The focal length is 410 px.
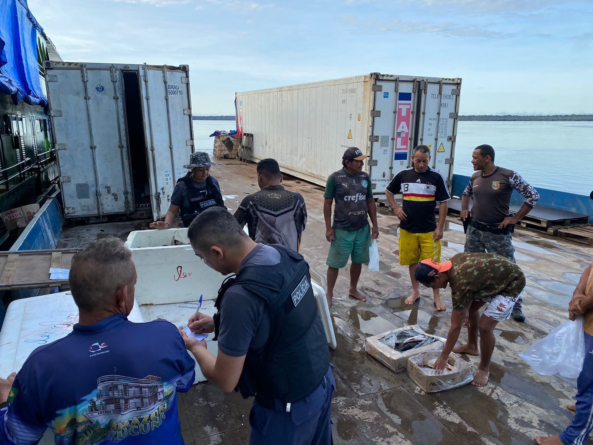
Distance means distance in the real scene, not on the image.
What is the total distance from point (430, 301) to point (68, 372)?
4.51m

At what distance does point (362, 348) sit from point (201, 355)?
8.62 ft

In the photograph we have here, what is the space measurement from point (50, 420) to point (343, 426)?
7.14 ft

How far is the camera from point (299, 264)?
1.75m

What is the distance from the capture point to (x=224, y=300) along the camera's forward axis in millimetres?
1557

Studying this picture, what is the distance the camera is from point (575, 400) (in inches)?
130

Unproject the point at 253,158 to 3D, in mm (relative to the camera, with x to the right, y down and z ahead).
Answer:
(-1930, -2842, 18234)

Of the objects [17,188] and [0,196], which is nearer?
[0,196]

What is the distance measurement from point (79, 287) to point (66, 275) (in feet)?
6.32

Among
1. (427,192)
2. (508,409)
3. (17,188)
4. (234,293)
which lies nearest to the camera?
(234,293)

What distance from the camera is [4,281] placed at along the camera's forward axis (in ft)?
9.47

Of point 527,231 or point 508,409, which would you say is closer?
point 508,409

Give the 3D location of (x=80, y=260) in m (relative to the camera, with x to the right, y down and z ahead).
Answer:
(-0.74, 0.13, 1.39)

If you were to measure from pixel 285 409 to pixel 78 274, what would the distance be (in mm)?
987

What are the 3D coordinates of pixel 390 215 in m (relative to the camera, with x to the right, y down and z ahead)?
(2.15, -0.16, 9.39)

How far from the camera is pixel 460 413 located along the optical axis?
10.1 ft

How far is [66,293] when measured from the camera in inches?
103

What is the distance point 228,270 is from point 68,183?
263 inches

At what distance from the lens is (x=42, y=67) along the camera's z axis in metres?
12.6

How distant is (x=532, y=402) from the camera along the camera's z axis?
10.6ft

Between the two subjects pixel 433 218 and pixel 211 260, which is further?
pixel 433 218

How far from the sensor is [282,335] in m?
1.64

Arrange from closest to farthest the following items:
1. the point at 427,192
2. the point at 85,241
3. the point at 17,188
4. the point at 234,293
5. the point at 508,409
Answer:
the point at 234,293, the point at 508,409, the point at 427,192, the point at 85,241, the point at 17,188
